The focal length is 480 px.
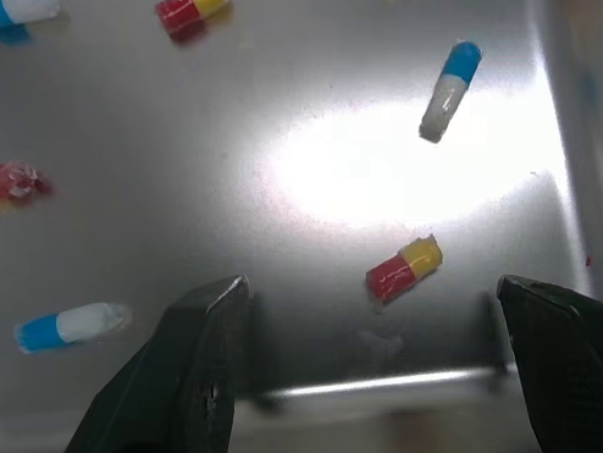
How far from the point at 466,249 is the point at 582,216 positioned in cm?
2.8

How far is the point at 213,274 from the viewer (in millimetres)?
117

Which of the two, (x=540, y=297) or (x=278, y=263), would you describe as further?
(x=278, y=263)

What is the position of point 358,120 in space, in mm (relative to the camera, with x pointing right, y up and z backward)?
(14, 26, -120)

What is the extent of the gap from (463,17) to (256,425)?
111 mm

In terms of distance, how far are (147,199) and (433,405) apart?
0.084m

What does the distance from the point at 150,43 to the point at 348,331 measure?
9.2cm

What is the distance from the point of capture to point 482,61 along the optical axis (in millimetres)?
120

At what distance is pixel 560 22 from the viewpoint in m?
0.118

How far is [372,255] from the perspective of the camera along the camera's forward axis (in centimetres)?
11.4

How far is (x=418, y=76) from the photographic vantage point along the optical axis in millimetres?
121

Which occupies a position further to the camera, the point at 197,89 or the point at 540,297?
the point at 197,89

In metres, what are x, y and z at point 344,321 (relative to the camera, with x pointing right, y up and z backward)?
(0.010, -0.023, -0.113)

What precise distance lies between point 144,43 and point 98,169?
0.036 m

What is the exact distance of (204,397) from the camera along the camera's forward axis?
0.073 meters

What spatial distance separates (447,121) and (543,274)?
0.139ft

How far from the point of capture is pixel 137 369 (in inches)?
2.72

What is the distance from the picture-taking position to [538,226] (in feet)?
0.359

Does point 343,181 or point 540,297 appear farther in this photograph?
point 343,181

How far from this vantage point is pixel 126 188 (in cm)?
12.5

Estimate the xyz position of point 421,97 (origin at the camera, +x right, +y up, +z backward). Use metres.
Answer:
(0.030, 0.032, -0.120)
